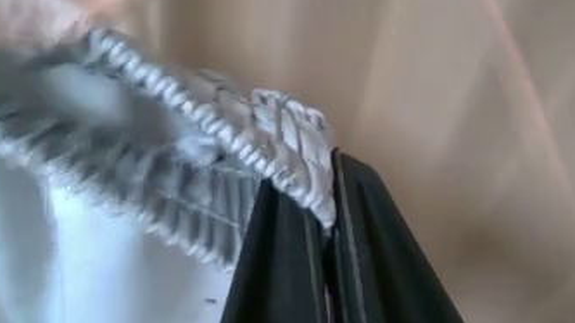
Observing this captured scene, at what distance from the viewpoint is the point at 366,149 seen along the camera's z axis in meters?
0.719

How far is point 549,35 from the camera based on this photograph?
543 millimetres

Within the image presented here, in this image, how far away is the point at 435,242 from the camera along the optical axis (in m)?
0.796

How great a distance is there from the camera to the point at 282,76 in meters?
0.693
